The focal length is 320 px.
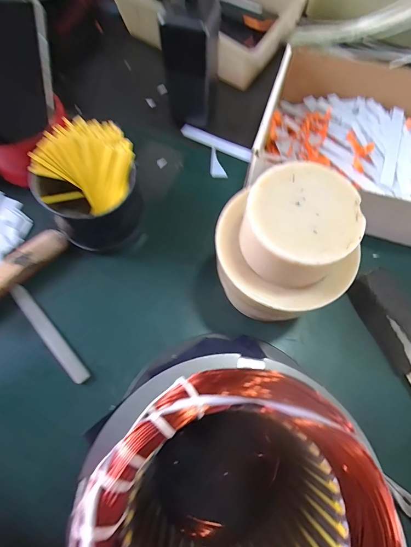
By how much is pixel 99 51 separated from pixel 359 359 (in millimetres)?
557

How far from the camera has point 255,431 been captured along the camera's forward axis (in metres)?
0.281

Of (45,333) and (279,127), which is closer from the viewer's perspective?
(45,333)

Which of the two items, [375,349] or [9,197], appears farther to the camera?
[9,197]

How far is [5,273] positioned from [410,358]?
0.410m

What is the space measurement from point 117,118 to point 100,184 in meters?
0.149

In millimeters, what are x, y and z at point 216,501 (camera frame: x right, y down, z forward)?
(9, 183, 256)

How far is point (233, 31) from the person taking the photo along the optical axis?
1.631ft

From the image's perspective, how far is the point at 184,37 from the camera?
0.331 metres

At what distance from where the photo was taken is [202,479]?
0.259 metres

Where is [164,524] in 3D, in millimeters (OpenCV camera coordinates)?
(-30, 184, 235)

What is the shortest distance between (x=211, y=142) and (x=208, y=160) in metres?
0.036

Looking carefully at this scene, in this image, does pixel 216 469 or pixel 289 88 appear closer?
pixel 216 469

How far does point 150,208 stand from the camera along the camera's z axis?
379 mm

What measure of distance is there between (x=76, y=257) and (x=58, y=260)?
0.062 ft

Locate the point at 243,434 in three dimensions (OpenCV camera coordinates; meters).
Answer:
(0.033, 0.140, 0.279)

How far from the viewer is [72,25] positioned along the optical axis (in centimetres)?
48.6

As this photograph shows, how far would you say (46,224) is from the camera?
36.7 centimetres

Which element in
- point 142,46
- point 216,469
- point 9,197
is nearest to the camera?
point 216,469

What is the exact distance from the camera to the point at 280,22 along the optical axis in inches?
16.21

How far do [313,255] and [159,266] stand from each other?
0.208 m

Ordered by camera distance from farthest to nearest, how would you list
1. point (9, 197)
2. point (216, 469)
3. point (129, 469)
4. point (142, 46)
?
point (142, 46) > point (9, 197) > point (216, 469) > point (129, 469)

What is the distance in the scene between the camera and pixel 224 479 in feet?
0.866
